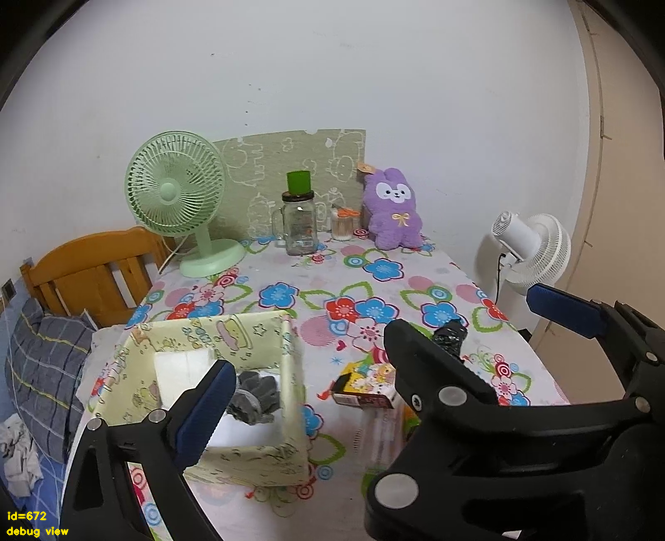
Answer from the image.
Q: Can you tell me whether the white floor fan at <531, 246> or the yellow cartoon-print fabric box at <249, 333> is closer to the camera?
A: the yellow cartoon-print fabric box
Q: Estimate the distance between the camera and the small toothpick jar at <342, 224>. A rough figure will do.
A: 62 centimeters
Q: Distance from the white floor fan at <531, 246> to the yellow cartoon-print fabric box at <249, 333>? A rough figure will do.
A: 79 centimeters
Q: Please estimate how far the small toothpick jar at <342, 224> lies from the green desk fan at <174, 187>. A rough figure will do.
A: 40 centimeters
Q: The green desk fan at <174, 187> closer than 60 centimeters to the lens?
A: yes
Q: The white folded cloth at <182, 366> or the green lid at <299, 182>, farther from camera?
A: the green lid
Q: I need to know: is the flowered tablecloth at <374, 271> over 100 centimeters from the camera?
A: no
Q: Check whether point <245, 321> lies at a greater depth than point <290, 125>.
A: no
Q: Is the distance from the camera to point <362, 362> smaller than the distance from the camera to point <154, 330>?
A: no
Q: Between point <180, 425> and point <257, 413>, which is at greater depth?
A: point <257, 413>
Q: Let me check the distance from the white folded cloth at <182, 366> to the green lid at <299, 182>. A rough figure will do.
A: 42 centimeters
